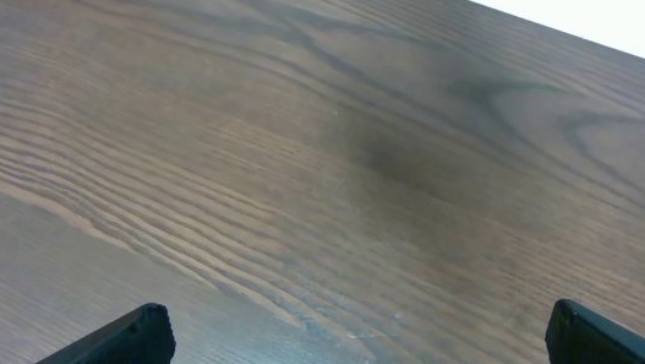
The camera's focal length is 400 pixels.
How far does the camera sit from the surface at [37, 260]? 34.3 cm
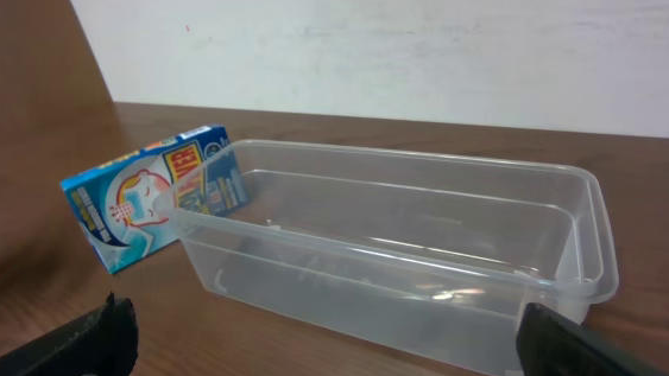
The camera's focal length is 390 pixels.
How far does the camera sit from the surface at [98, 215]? 36.6 cm
